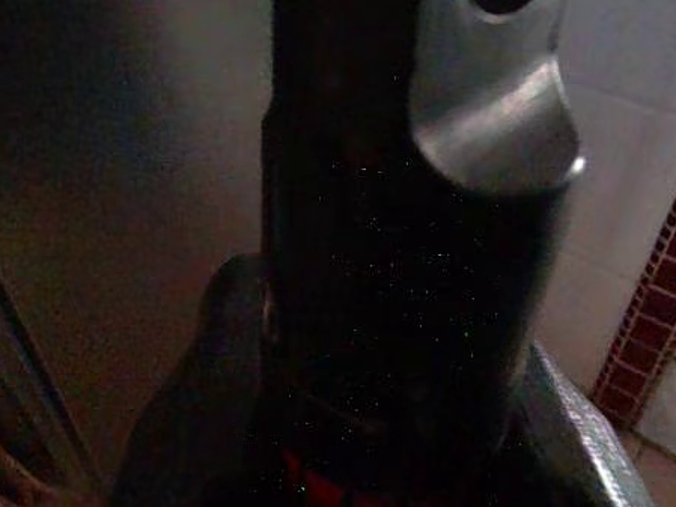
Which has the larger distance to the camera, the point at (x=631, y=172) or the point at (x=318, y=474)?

The point at (x=631, y=172).

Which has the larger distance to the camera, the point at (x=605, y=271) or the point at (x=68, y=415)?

The point at (x=605, y=271).

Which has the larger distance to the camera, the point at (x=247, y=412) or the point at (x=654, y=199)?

The point at (x=654, y=199).

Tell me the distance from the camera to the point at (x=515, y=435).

2.4 inches.

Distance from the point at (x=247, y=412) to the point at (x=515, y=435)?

1.1 inches.

